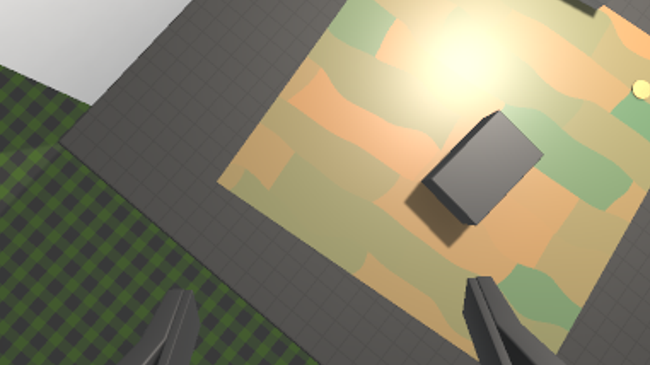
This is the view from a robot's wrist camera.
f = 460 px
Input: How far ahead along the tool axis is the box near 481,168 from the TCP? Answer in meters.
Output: Approximately 0.251 meters
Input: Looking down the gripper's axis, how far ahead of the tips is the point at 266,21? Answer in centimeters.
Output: Approximately 36.2 centimeters
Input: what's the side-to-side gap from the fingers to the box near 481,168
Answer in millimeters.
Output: Right by 135 millimeters
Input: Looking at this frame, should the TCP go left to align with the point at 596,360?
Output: No
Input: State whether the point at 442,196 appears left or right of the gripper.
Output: Right
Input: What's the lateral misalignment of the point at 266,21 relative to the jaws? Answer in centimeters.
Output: Left by 5.6 centimeters
